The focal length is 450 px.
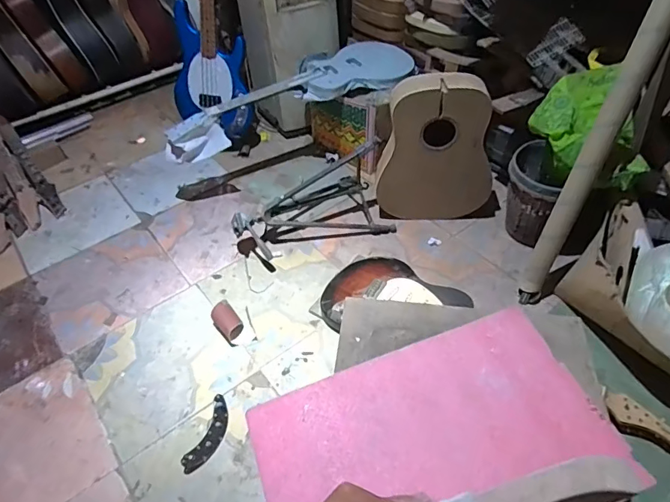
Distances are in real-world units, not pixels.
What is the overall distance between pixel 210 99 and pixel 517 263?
1306mm

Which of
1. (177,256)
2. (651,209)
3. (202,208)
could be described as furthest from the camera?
(202,208)

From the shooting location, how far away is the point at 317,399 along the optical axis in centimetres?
76.1

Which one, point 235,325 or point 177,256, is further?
point 177,256

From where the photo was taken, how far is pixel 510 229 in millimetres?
1491

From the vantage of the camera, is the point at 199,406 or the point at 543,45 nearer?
the point at 199,406

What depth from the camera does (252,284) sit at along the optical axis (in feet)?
4.76

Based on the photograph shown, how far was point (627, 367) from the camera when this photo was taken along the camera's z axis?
116.2cm

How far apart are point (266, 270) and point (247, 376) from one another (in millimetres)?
372

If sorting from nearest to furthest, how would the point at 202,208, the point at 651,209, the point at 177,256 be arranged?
the point at 651,209
the point at 177,256
the point at 202,208

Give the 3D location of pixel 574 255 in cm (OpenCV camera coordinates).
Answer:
(75.7, 1.4, 142.3)

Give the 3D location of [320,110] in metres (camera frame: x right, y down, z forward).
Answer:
(-0.057, -0.546, 1.752)

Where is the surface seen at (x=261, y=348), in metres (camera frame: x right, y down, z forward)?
(-0.211, 0.279, 1.288)

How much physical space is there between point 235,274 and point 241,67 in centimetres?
84.1

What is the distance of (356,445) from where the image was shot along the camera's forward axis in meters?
0.70

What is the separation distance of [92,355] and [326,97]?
1124 millimetres

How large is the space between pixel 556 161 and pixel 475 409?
81.0 cm

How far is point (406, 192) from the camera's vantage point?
5.003ft

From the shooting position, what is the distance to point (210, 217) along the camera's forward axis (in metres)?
1.67

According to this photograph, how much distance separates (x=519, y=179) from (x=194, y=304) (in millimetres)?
1068

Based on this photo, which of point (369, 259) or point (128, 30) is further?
point (128, 30)

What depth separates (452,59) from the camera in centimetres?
160.9

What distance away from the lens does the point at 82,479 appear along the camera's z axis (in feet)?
3.52
